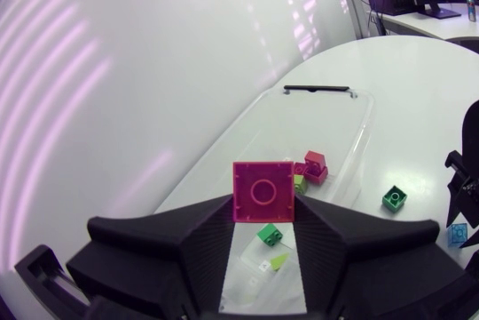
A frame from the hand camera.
Question: how wide would u say the red brick at column 264, row 190 is
[mm]
Answer: About 32 mm, judging by the image.

Question: Distance of the green brick at column 395, row 199 from the lens? [mm]
Answer: Around 268 mm.

Question: I'd like to know which is nearer the camera: the container or the red brick at column 264, row 190.
Answer: The red brick is the nearer one.

